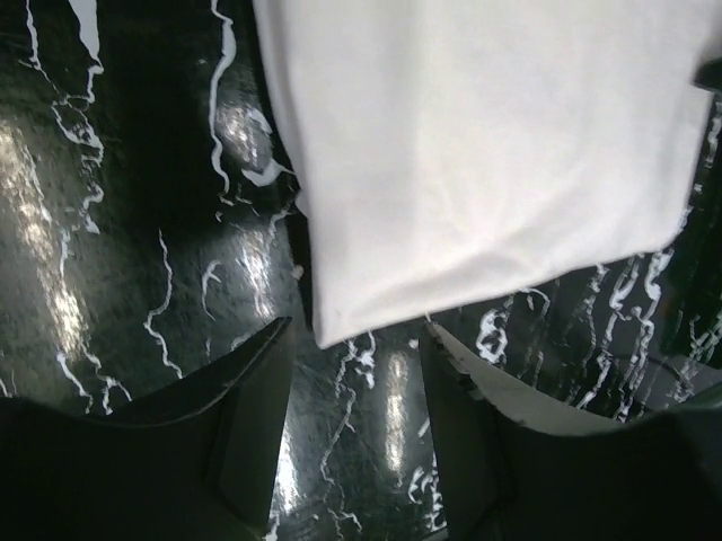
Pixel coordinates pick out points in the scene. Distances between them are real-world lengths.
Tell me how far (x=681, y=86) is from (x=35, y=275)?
1.002ft

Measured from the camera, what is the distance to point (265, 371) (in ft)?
0.345

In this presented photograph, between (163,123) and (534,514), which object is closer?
(534,514)

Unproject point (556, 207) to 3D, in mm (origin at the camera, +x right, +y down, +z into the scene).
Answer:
(96, -33, 217)

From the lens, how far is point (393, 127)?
17.0 cm

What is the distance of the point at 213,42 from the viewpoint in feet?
0.500

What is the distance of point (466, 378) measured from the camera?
9.4cm

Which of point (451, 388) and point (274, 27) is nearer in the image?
point (451, 388)

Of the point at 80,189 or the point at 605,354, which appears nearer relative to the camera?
the point at 80,189

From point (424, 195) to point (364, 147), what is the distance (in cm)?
3.7

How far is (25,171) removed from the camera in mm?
143

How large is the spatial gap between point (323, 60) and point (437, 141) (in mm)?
57

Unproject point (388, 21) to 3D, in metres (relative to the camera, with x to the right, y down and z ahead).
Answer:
(0.009, -0.089, 0.154)

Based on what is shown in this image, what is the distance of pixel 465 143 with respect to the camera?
0.185 meters

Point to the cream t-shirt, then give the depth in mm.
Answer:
[485,148], 190 mm

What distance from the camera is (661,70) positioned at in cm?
21.2

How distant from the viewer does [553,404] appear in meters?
0.081

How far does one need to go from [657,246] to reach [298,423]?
0.245m
